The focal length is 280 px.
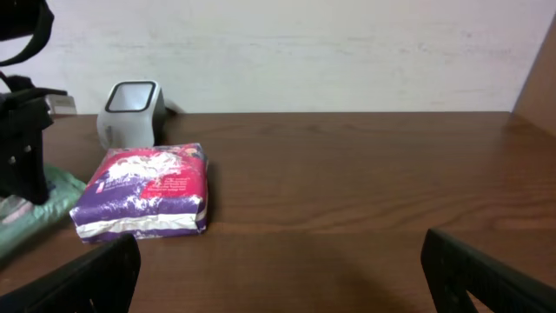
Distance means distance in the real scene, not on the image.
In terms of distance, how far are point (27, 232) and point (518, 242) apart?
1.797 feet

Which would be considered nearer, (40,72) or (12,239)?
(12,239)

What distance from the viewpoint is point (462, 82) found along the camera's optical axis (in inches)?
24.16

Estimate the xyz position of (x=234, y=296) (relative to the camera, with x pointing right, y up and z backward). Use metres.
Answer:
(-0.039, -0.133, -0.263)

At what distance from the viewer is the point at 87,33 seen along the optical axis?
53.2 centimetres

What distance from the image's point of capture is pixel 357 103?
629mm

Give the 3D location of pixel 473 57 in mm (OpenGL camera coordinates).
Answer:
(417, 205, -587)

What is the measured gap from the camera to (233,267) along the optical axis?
0.29 m

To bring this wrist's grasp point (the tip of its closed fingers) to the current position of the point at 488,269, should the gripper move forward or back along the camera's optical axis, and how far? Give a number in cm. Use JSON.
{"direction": "back", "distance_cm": 2.7}

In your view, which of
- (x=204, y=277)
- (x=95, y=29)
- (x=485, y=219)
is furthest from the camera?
(x=95, y=29)

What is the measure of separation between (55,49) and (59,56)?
0.53 inches

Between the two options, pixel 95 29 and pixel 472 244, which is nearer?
pixel 472 244

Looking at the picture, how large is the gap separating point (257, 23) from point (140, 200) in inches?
15.89

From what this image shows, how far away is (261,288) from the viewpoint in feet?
0.89

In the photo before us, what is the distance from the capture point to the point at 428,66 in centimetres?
59.4

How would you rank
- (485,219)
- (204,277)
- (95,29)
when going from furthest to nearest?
(95,29) → (485,219) → (204,277)

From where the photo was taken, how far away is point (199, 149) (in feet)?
1.27

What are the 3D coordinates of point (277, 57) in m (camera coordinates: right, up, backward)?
(0.004, 0.199, -0.574)

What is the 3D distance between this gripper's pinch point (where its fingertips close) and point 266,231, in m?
0.25

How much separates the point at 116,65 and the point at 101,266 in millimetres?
598

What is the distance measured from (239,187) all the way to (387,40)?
16.49 inches

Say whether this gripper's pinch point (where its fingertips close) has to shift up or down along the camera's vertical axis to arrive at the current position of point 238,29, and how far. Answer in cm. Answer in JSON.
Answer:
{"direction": "up", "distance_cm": 27.9}

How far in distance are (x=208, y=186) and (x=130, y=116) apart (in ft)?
0.63

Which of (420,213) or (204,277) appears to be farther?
(420,213)

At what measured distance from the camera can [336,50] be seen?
1.877ft

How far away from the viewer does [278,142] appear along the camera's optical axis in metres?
0.56

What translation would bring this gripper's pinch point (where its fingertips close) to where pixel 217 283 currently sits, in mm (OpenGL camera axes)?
(-57, -91, -182)
